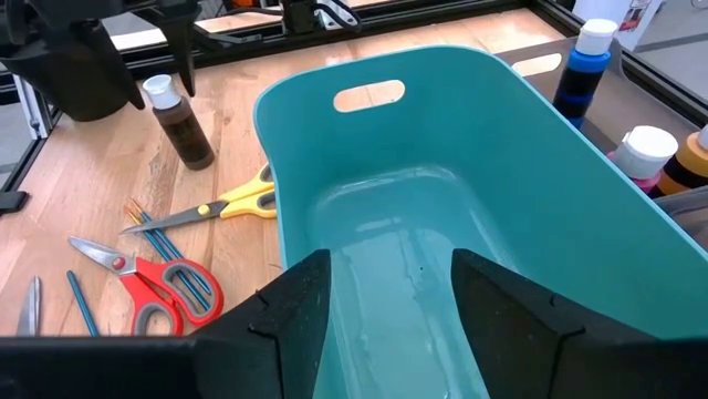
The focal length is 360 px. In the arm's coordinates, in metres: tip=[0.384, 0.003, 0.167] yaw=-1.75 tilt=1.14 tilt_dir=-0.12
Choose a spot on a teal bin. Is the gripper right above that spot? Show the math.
Teal bin: at (554, 211)
Where the gripper would land: below the image
Offset right in the image ≈ 0.109 m
Offset up in the image ≈ 0.096 m
Image right, in the arm's axes = (cos(yaw), sin(yaw)) = (cos(-1.75), sin(-1.75)) = (-0.178, -0.984)
Image up, in the arm's axes = (-sin(yaw), cos(yaw)) = (0.984, -0.178)
Move = offset right × image right + offset up × image up = 0.109 × (-0.178, -0.984) + 0.096 × (0.984, -0.178) = (0.075, -0.124) m
Target = tip + move = (0.384, 0.003) + (0.075, -0.124) = (0.459, -0.121) m
Distance to move = √(0.075² + (-0.124)²) = 0.145 m
Lined up (within 0.02 m)? 0.145 ≥ 0.02, so no
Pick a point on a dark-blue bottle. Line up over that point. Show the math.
Dark-blue bottle: at (582, 68)
Where the gripper would land: below the image
Offset right in the image ≈ 0.193 m
Offset up in the image ≈ 0.258 m
Image right, in the arm's axes = (cos(yaw), sin(yaw)) = (cos(-1.75), sin(-1.75)) = (-0.178, -0.984)
Image up, in the arm's axes = (-sin(yaw), cos(yaw)) = (0.984, -0.178)
Move = offset right × image right + offset up × image up = 0.193 × (-0.178, -0.984) + 0.258 × (0.984, -0.178) = (0.220, -0.236) m
Target = tip + move = (0.384, 0.003) + (0.220, -0.236) = (0.604, -0.233) m
Distance to move = √(0.220² + (-0.236)²) = 0.323 m
Already lined up (within 0.02 m)? 0.323 ≥ 0.02, so no
